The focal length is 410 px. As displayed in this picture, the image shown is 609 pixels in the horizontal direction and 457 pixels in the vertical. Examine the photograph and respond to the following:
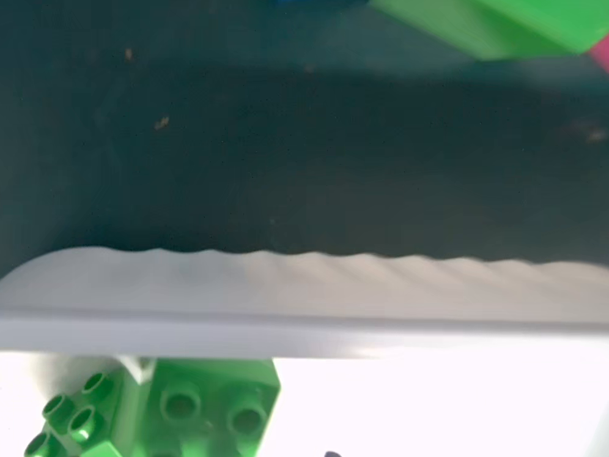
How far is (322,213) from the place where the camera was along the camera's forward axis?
13.2cm

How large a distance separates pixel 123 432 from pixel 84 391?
0.071 ft

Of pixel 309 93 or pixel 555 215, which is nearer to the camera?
pixel 309 93

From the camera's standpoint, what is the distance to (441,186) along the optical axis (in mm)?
139

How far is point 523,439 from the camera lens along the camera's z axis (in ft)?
0.59

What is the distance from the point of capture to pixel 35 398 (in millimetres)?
121

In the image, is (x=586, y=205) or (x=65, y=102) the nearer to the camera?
(x=65, y=102)

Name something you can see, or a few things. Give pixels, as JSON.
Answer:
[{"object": "white tray", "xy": [194, 335]}]

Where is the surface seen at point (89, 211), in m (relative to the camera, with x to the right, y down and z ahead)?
(-0.065, -0.005, 0.112)

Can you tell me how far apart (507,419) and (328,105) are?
12.9cm

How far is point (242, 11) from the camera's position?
10.7 centimetres

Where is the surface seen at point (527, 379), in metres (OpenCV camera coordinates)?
(0.074, 0.049, 0.169)

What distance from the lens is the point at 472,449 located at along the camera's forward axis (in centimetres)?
17.9

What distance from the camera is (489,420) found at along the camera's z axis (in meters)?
0.17

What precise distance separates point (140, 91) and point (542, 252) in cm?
13.6

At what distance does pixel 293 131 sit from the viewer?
0.12m

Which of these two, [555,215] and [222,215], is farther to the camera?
[555,215]

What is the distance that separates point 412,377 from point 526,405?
0.04 metres
